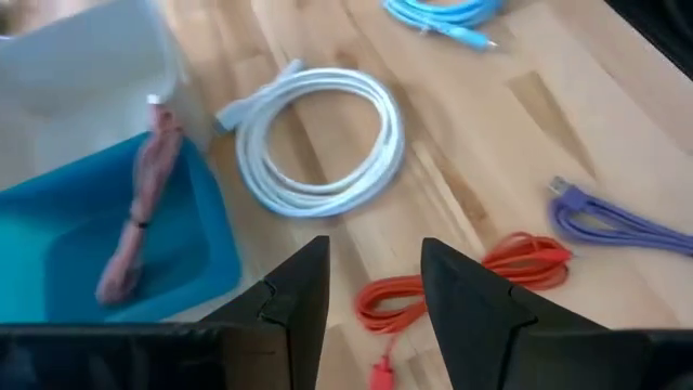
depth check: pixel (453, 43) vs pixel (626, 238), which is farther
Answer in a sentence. Seen from the camera, of pixel (453, 43) and pixel (626, 238) the further one is pixel (453, 43).
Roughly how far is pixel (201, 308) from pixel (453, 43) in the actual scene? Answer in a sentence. The distance of pixel (201, 308) from pixel (453, 43) is about 12.9 inches.
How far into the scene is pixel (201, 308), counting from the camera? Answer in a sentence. In this image, the depth of pixel (201, 308) is roughly 10.6 inches.
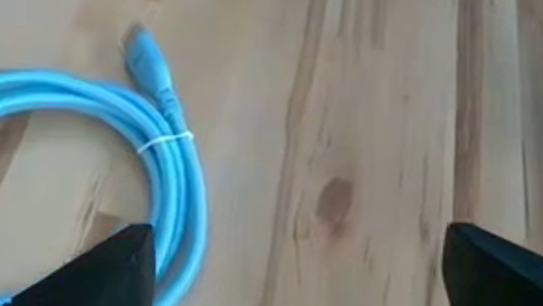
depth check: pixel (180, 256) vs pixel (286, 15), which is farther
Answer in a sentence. Seen from the camera, of pixel (180, 256) and pixel (286, 15) the further one is pixel (286, 15).
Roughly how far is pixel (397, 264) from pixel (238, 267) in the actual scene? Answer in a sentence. The distance of pixel (397, 264) from pixel (238, 267) is about 3.2 inches.
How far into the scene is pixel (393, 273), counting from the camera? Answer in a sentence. In this image, the depth of pixel (393, 273) is roughly 11.7 inches.
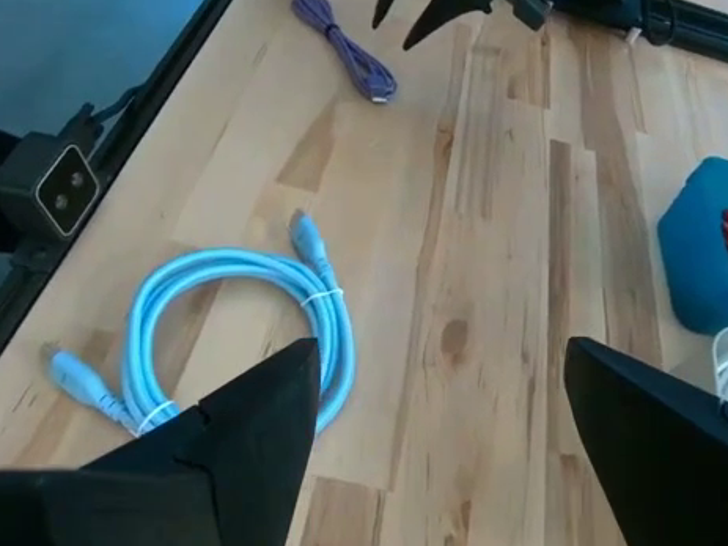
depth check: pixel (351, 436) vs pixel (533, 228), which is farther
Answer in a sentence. Seen from the camera, of pixel (351, 436) and pixel (533, 228) the further one is pixel (533, 228).
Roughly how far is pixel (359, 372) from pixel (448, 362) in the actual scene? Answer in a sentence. The distance of pixel (359, 372) from pixel (448, 362) is about 2.3 inches.
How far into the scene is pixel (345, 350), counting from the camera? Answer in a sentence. In this image, the depth of pixel (345, 350) is roughly 11.9 inches.
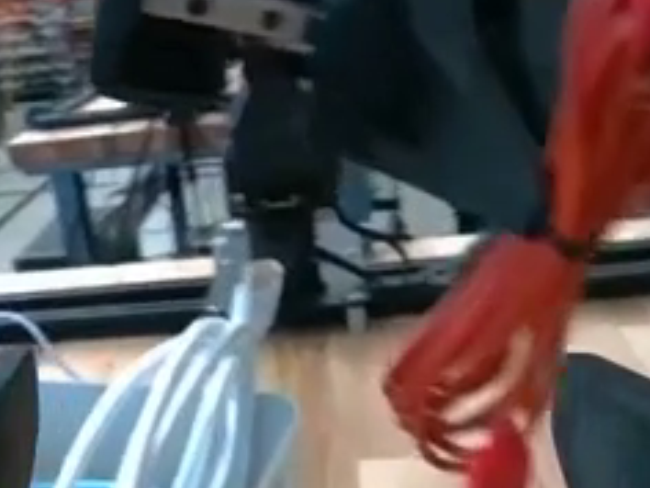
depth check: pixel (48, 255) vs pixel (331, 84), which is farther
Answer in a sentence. Seen from the camera, of pixel (48, 255) and pixel (331, 84) the further one is pixel (48, 255).
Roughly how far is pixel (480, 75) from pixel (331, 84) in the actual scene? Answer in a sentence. The distance of pixel (480, 75) from pixel (331, 84) is about 1.6 inches.
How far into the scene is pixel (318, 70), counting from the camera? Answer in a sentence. In this image, the depth of pixel (318, 70) is roughly 9.4 inches.
